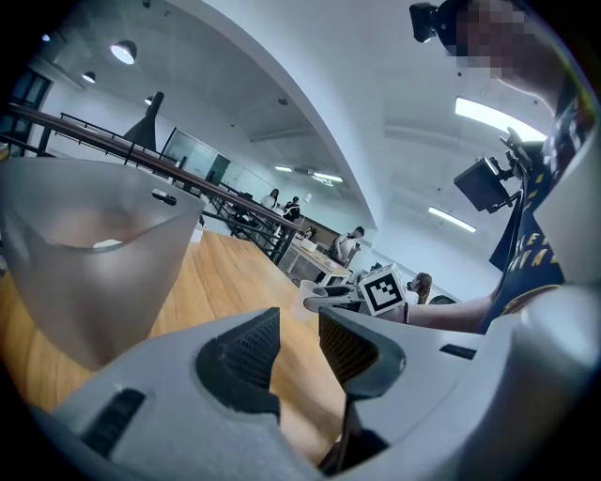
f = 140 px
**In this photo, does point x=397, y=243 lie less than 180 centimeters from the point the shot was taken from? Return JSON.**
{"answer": false}

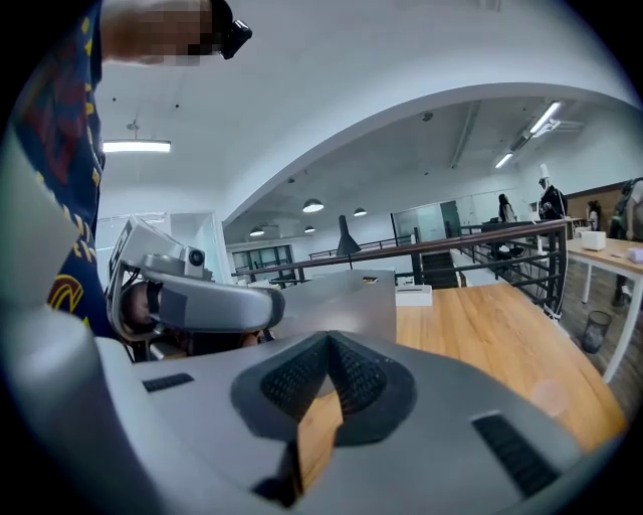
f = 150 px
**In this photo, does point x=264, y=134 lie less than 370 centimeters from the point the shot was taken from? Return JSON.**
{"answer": true}

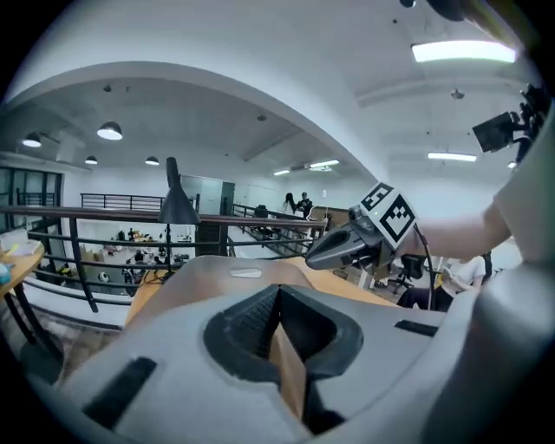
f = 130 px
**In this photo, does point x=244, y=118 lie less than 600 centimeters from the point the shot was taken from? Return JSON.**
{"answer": true}

